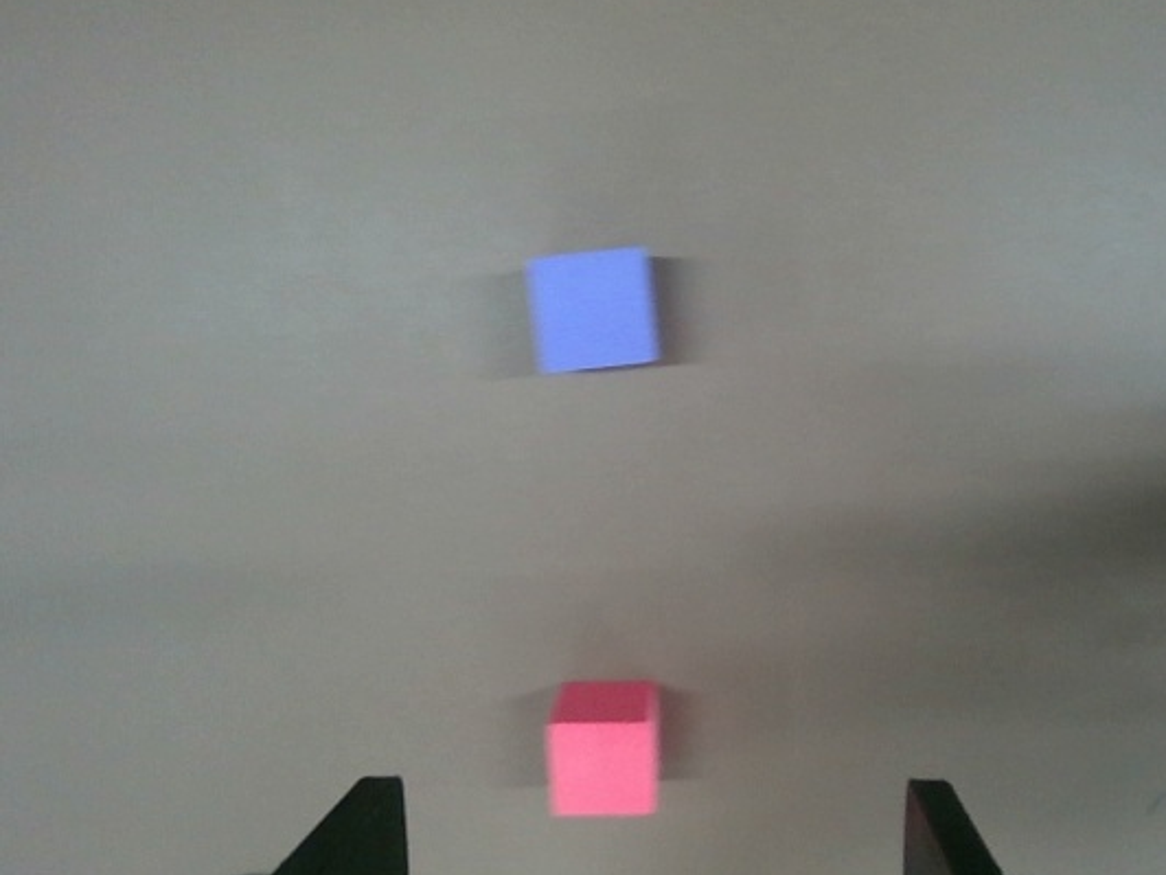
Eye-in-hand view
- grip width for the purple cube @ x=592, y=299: 6.4 cm
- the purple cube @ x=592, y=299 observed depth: 45.0 cm
